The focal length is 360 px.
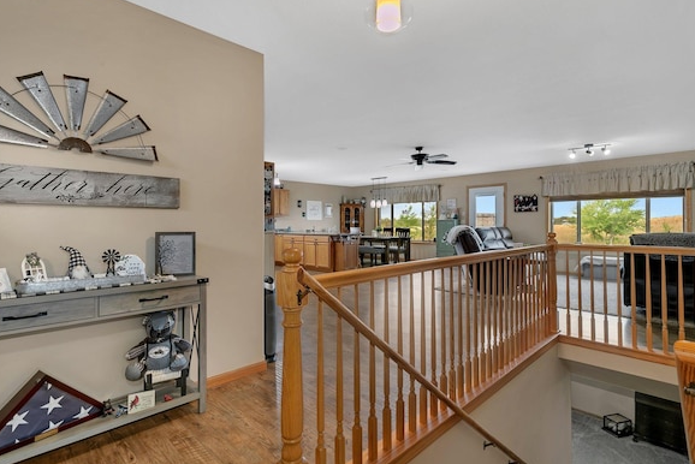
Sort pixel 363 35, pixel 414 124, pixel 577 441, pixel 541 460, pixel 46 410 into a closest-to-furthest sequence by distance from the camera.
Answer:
1. pixel 46 410
2. pixel 363 35
3. pixel 541 460
4. pixel 414 124
5. pixel 577 441

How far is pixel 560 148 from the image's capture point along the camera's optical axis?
238 inches

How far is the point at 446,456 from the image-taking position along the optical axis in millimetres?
2140

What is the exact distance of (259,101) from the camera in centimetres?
276

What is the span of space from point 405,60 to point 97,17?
2.09 metres

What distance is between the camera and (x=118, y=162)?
2.11 meters

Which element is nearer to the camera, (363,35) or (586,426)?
(363,35)

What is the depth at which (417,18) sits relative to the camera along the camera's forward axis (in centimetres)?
227

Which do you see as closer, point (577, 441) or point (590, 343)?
point (590, 343)

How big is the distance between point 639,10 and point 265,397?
3404 millimetres

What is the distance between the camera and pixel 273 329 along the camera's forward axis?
9.80 ft

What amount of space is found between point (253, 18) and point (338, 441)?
8.03ft

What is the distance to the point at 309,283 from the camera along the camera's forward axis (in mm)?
1332

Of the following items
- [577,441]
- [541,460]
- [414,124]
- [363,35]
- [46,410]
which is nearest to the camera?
[46,410]

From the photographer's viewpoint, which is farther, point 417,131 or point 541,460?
point 417,131

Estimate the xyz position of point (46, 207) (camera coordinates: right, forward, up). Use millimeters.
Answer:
(-1600, 1889, 133)

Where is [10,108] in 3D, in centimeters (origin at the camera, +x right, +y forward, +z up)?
(-169, 177, 62)

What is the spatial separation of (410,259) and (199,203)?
763 cm

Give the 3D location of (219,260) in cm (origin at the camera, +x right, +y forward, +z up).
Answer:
(-92, 255, -20)

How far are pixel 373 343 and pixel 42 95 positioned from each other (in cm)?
211

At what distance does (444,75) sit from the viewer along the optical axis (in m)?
3.13

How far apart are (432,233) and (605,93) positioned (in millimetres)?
6833

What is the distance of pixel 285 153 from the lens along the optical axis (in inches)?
254
